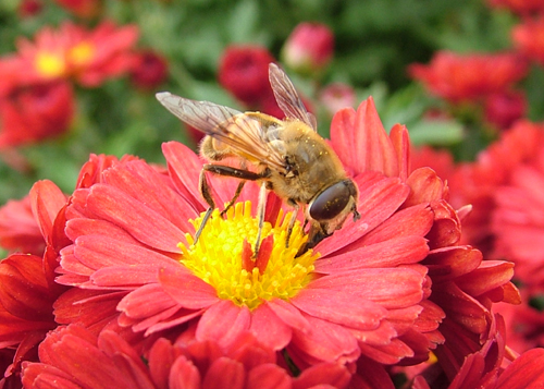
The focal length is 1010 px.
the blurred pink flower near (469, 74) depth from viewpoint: 12 inches
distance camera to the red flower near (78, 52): 13 inches
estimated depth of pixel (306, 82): 12 inches
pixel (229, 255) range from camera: 6 inches
